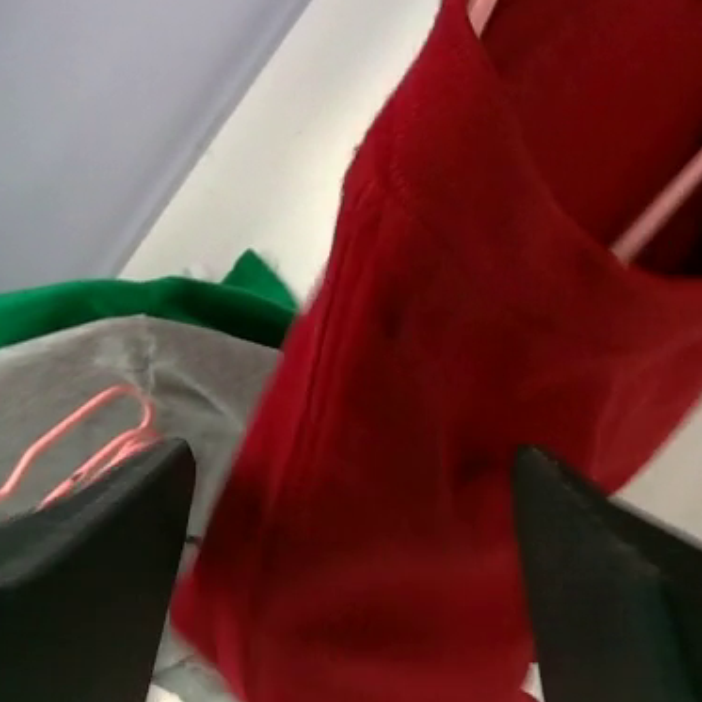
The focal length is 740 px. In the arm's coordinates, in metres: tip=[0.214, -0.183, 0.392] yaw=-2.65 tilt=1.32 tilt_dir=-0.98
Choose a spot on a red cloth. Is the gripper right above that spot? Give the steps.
Red cloth: pixel (418, 533)
Going straight down, the gripper lands at: (347, 456)
Gap right in the image: about 0.013 m
Gap up in the image: about -0.015 m
Image right, in the arm's axes = (cos(yaw), sin(yaw)) = (cos(-2.65), sin(-2.65)) = (-0.882, -0.472)
Image up, in the arm's axes = (-sin(yaw), cos(yaw)) = (0.472, -0.882)
Move = gap right * image right + gap up * image up = 0.013 * (-0.882, -0.472) + (-0.015) * (0.472, -0.882) = (-0.019, 0.007) m
Goal = tip + move = (0.214, -0.183) + (-0.019, 0.007) = (0.195, -0.176) m
Distance to move = sqrt((-0.019)^2 + 0.007^2) = 0.02025 m
Lined up (within 0.02 m)? 0.02025 >= 0.02, so no
